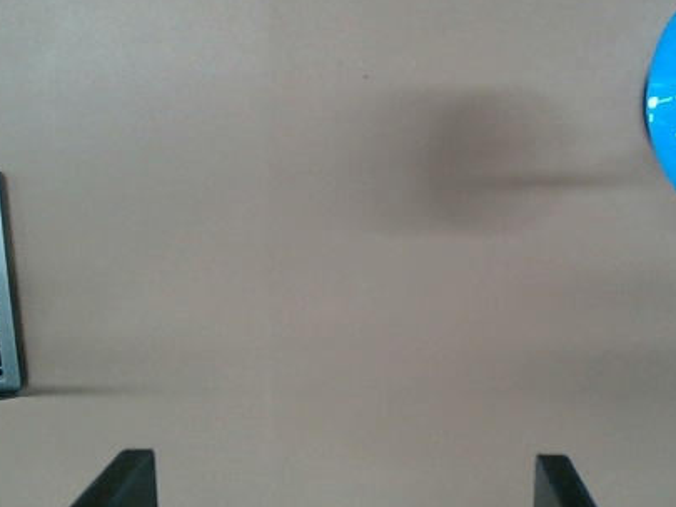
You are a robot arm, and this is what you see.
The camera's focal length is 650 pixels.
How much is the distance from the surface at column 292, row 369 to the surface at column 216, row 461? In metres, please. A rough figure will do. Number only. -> 0.12
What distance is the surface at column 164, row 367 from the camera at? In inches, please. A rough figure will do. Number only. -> 24
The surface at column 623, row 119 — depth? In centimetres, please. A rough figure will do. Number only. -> 54
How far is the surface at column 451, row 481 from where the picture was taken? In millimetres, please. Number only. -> 617
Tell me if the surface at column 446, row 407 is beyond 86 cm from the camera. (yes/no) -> no
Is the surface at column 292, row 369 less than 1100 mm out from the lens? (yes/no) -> yes
